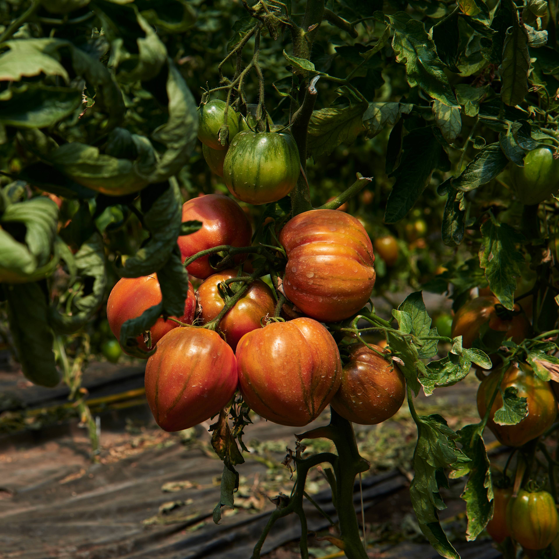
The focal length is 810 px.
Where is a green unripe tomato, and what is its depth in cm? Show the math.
Location: (261, 166)
Opposite edges: (227, 185), (297, 148)
Apparent size = sqrt((297 - 227)**2 + (185 - 148)**2) = 79 px
Real size ~ 5.8 cm
Depth = focal length * real size / apparent size = 810 * 5.8 / 79 = 59.5 cm
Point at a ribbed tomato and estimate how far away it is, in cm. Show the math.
Location: (327, 264)
Opposite edges: (316, 209), (337, 320)
Apparent size = sqrt((337 - 316)**2 + (320 - 209)**2) = 113 px
Real size ~ 8.2 cm
Depth = focal length * real size / apparent size = 810 * 8.2 / 113 = 58.8 cm
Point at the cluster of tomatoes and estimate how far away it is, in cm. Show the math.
Location: (259, 348)
Opposite edges: (109, 323), (384, 350)
Apparent size = sqrt((384 - 109)**2 + (350 - 323)**2) = 276 px
Real size ~ 20.1 cm
Depth = focal length * real size / apparent size = 810 * 20.1 / 276 = 59.0 cm
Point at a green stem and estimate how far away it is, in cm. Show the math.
Location: (347, 193)
Opposite edges: (317, 209), (372, 178)
Apparent size = sqrt((372 - 317)**2 + (209 - 178)**2) = 63 px
Real size ~ 5.0 cm
Depth = focal length * real size / apparent size = 810 * 5.0 / 63 = 64.3 cm
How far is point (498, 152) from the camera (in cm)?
64.2
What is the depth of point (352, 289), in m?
0.583
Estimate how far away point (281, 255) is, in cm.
63.4
